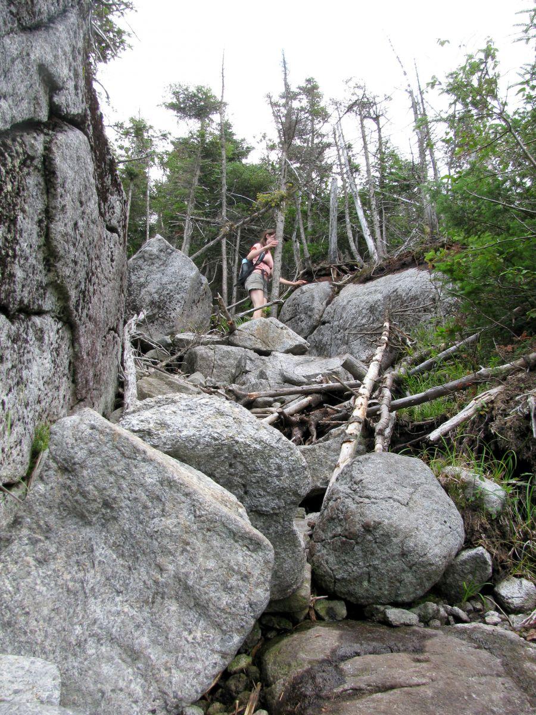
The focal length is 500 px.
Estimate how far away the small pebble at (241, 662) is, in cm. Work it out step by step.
Opposite edges: (229, 673), (250, 655)
True size ~ 15.6 cm
Size in pixels = sqrt((250 - 229)**2 + (673 - 655)**2) = 28 px
Distance from the camera = focal length * true size / size in pixels = 500 * 15.6 / 28 = 278.6 cm
